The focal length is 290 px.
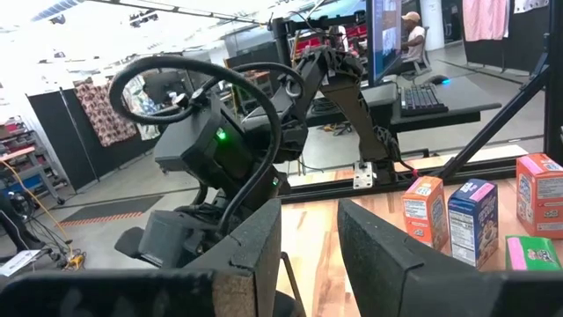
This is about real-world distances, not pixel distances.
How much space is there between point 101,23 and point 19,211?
137.66 inches

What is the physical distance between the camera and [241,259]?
0.06m

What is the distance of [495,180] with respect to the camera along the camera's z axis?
2.139ft

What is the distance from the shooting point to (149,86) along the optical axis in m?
4.10

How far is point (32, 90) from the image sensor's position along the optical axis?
174.58 inches

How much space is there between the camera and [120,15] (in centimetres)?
486.1

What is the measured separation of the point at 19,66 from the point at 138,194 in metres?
2.83

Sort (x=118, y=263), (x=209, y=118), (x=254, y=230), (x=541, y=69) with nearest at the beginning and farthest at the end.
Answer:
1. (x=254, y=230)
2. (x=209, y=118)
3. (x=541, y=69)
4. (x=118, y=263)

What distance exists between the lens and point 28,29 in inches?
171.66

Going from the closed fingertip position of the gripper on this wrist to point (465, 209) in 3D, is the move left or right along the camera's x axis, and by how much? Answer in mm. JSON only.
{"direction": "right", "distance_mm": 262}

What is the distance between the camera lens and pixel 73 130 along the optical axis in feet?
15.42

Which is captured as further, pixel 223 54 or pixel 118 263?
pixel 223 54

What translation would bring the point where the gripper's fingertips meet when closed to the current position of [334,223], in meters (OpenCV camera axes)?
(0.110, 0.127, 0.565)

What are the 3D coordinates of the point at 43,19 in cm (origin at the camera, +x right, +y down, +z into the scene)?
(-378.9, -222.6, 444.9)

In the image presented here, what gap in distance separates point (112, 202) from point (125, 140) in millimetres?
1956

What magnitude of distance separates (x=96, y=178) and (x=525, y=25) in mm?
7671

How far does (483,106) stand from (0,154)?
5133mm

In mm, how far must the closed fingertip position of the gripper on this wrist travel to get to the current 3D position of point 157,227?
152

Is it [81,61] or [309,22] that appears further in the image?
[81,61]

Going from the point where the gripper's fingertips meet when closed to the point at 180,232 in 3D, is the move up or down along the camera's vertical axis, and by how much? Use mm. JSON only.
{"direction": "down", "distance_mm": 32}

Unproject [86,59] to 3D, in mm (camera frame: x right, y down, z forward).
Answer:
(-3466, -1786, 4953)

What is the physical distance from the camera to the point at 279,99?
37.3cm

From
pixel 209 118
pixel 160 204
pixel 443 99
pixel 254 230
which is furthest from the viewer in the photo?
pixel 160 204

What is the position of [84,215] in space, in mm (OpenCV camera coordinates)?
(-2629, 714, 3727)

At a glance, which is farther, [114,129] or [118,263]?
[114,129]

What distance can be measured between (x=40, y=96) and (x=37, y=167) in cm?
116.4

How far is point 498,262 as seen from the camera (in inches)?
17.79
